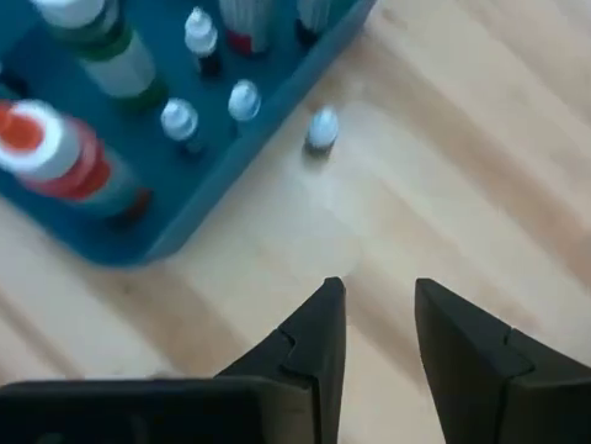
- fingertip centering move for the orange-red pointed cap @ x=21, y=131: Left by 5 in, up by 1 in
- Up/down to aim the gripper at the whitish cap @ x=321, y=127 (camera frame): Up
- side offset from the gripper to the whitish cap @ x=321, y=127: Left by 1 in
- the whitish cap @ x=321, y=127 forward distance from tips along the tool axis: 6 in
